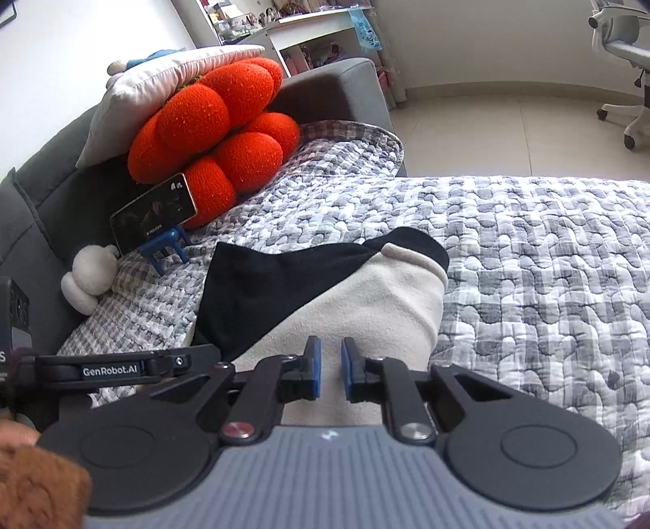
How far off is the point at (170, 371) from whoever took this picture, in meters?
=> about 0.173 m
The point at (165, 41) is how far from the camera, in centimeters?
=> about 86.2 cm
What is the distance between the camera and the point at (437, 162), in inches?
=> about 46.6 in
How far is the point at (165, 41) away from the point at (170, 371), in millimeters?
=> about 1368 mm
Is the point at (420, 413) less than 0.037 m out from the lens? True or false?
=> false
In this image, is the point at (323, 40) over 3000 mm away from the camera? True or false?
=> false
